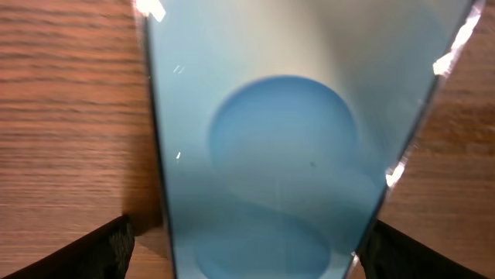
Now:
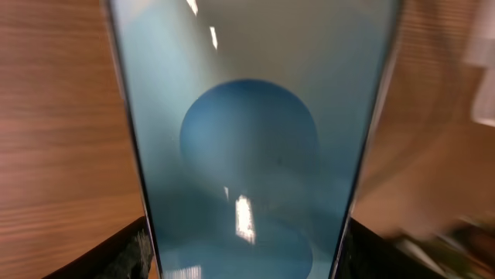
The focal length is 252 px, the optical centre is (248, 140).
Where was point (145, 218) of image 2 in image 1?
on the gripper
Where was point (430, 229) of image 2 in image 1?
out of view
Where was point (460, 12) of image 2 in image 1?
out of view
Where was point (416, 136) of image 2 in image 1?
out of view
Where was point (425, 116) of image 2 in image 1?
out of view
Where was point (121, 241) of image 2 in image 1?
on the gripper
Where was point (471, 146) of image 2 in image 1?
out of view
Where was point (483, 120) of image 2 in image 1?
out of view
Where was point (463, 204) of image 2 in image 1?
out of view
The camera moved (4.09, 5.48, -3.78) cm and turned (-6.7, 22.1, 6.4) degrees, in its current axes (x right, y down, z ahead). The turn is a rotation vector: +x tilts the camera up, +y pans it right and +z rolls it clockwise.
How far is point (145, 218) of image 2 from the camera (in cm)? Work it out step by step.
Match in image 1: it moves with the camera, so can't triangulate
Depth ~ 8.8 cm
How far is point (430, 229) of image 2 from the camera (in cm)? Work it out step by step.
Match in image 1: out of view, so can't triangulate
Depth ~ 55.3 cm
